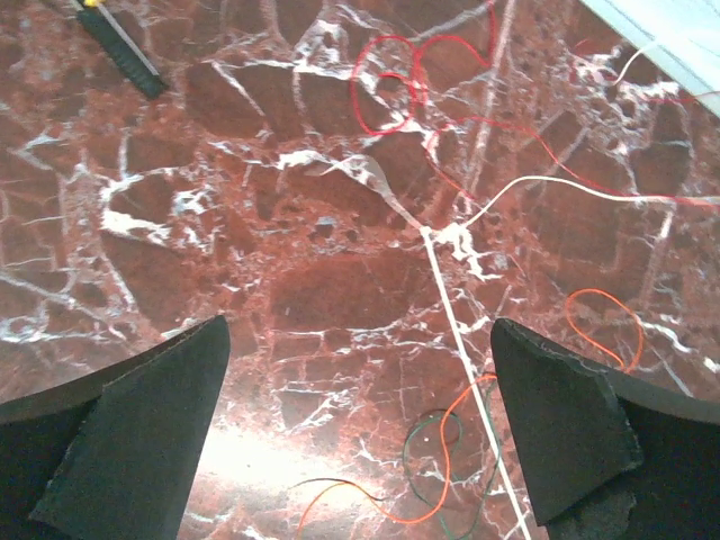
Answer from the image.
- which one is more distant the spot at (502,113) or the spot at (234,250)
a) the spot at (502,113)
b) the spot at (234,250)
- a)
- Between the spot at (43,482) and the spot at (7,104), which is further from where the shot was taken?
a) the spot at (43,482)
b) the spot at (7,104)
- b)
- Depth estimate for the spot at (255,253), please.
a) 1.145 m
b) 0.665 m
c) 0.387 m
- c)
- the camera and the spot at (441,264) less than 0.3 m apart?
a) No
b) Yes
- a)
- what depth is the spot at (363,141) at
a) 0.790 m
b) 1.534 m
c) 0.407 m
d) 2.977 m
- c)
